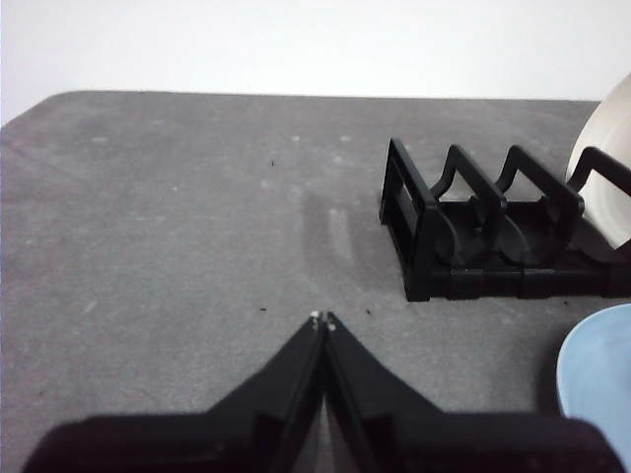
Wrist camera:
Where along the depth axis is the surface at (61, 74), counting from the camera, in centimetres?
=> Around 69.0 centimetres.
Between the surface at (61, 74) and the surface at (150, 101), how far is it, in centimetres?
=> I get 15.1 centimetres.
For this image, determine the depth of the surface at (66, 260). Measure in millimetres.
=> It's 337 millimetres away.
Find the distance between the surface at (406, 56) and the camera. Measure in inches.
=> Looks like 28.8 inches.
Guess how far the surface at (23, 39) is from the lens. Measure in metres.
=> Its depth is about 0.658 metres.
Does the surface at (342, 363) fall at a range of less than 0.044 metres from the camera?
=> No.
